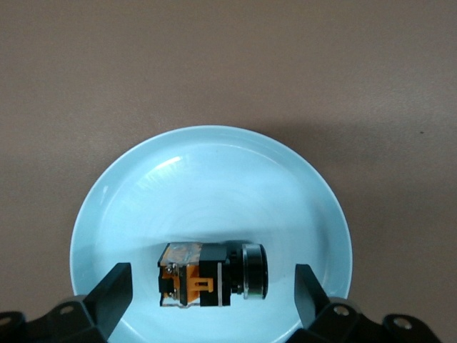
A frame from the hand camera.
Q1. The gripper needs to line up with the light blue plate seen at (207, 172); what side-to-side move does that take? No need to be exact. Don't use digits.
A1. left by six millimetres

Q2. How far from the camera would you say the orange switch seen at (212, 275) is? No need to be exact. Don't use digits.
A2. one hundred sixty-five millimetres

Q3. Compute the up-down displacement of the orange switch seen at (212, 275) from the gripper's pointing axis in the gripper's own frame. No need to be exact. Don't use digits.
A3. up by two millimetres

Q4. How far is the light blue plate seen at (207, 172) displaced vertically from the end effector's aim, in the end effector frame? No need to be exact. Don't use digits.
A4. up by sixty-one millimetres

Q5. tcp to the light blue plate seen at (207, 172) along the approach axis, how far
No need to be exact. Don't use digits.
A5. twenty-nine millimetres

